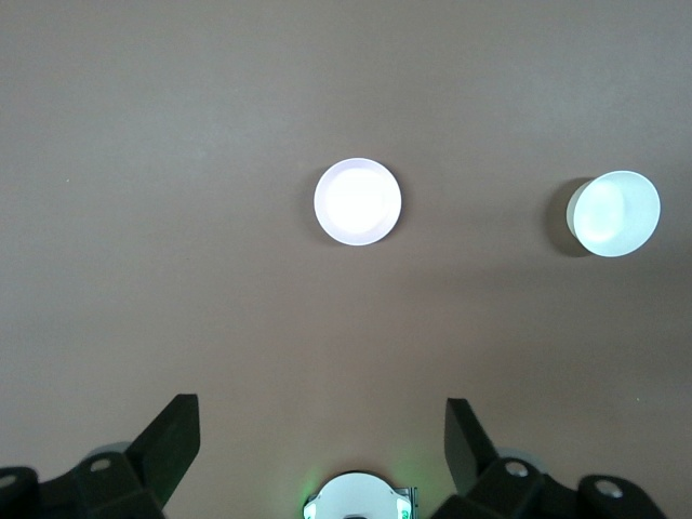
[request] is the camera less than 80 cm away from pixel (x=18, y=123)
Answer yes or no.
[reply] Yes.
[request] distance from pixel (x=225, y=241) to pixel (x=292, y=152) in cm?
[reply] 16.6 cm.
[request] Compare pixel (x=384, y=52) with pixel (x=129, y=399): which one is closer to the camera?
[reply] Pixel (x=384, y=52).
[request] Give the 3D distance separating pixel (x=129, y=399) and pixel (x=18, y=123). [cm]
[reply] 44.9 cm.
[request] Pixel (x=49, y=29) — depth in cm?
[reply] 56.7 cm.
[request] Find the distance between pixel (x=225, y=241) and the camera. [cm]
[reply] 63.1 cm.
